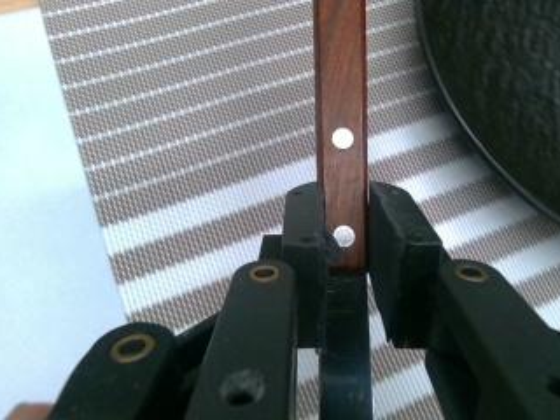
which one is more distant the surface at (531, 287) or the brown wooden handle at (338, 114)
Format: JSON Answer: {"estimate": "surface at (531, 287)"}
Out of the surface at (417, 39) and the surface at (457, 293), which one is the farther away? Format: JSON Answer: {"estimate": "surface at (417, 39)"}
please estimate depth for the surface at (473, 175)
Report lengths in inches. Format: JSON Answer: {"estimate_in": 6.2}
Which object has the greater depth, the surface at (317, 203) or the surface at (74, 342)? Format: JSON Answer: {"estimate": "surface at (74, 342)"}
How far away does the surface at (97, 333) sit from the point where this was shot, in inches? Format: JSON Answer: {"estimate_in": 5.5}
